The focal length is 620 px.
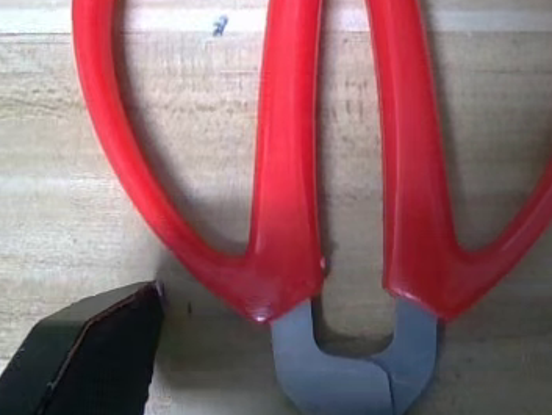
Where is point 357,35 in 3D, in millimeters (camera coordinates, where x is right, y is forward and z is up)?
(14, 108, 30)

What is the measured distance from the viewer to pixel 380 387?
96mm

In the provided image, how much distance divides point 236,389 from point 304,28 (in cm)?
6.1

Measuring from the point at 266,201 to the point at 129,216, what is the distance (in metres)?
0.026

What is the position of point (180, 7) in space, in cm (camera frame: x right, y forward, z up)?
(-1.7, 11.3, 3.5)

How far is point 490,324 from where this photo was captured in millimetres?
99

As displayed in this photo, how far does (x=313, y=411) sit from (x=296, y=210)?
0.032 meters

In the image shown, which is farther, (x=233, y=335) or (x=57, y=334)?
(x=233, y=335)

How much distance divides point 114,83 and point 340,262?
49 mm

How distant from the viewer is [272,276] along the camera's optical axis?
0.099m

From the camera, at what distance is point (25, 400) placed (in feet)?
0.214

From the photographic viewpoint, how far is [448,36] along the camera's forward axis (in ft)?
0.351

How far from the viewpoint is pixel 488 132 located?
0.104m

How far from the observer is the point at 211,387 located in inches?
4.07

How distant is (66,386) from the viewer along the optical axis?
69 mm

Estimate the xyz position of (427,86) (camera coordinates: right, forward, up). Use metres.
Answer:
(0.025, 0.101, 0.020)

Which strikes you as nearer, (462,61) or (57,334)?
(57,334)

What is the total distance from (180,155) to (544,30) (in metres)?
0.067

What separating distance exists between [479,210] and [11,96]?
3.34 inches

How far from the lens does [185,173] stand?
0.109 metres
